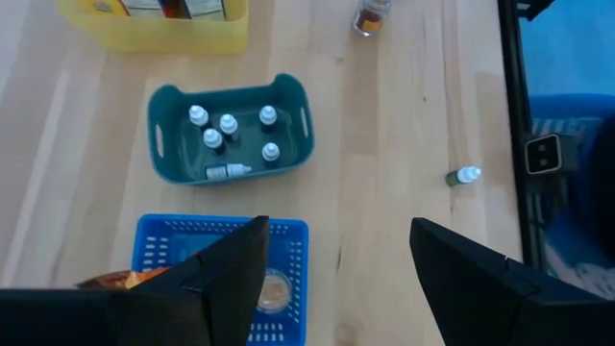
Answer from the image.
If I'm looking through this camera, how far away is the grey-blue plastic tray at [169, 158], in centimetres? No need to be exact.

Roughly 32 cm from the viewpoint.

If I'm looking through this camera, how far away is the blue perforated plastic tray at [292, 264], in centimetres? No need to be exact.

Roughly 32 cm from the viewpoint.

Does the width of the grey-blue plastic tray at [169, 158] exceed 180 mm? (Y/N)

N

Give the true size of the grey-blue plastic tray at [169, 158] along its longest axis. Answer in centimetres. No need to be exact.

around 16 cm

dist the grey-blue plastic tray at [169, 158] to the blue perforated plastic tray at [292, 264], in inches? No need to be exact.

It's about 7 in.

